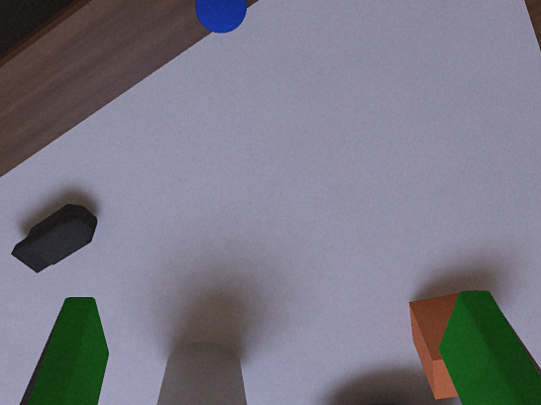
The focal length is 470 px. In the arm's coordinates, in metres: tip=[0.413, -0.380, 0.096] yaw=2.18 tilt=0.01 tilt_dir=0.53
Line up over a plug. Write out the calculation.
Plug: pixel (56, 238)
Spot straight below the gripper: (252, 116)
Gap right in the image ≈ -0.092 m
Gap up in the image ≈ -0.054 m
Image right, in the arm's axes = (cos(yaw), sin(yaw)) = (cos(2.18), sin(2.18)) = (-0.572, 0.820)
Image up, in the arm's axes = (-sin(yaw), cos(yaw)) = (-0.820, -0.572)
Move = gap right × image right + gap up × image up = -0.092 × (-0.572, 0.820) + (-0.054) × (-0.820, -0.572) = (0.097, -0.045) m
New position = tip + move = (0.413, -0.380) + (0.097, -0.045) = (0.510, -0.425) m
Length of the move = √(0.097² + (-0.045)²) = 0.107 m
Already lined up (within 0.02 m)? 0.107 ≥ 0.02, so no
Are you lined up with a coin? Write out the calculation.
Coin: pixel (221, 6)
Spot straight below the gripper: (252, 116)
Gap right in the image ≈ -0.011 m
Gap up in the image ≈ 0.047 m
Image right, in the arm's axes = (cos(yaw), sin(yaw)) = (cos(2.18), sin(2.18)) = (-0.572, 0.820)
Image up, in the arm's axes = (-sin(yaw), cos(yaw)) = (-0.820, -0.572)
Move = gap right × image right + gap up × image up = -0.011 × (-0.572, 0.820) + 0.047 × (-0.820, -0.572) = (-0.032, -0.036) m
New position = tip + move = (0.413, -0.380) + (-0.032, -0.036) = (0.381, -0.416) m
Length of the move = √((-0.032)² + (-0.036)²) = 0.048 m
Lined up (within 0.02 m)? 0.048 ≥ 0.02, so no
